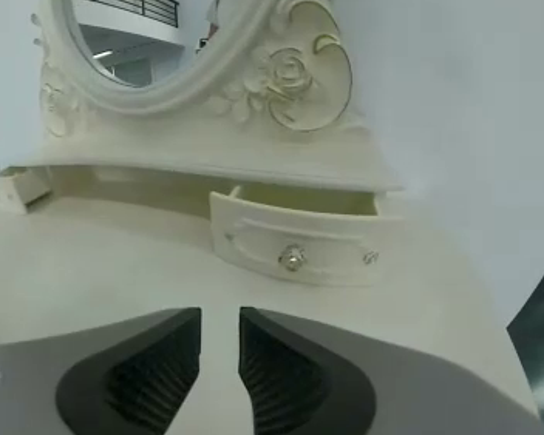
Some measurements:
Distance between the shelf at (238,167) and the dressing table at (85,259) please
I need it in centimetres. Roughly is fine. 23 cm
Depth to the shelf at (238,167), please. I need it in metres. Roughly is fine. 0.26 m
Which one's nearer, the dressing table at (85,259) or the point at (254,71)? the dressing table at (85,259)
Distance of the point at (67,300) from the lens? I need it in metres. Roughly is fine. 0.18 m
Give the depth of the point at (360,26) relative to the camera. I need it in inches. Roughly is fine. 10 in
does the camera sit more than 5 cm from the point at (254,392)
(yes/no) yes
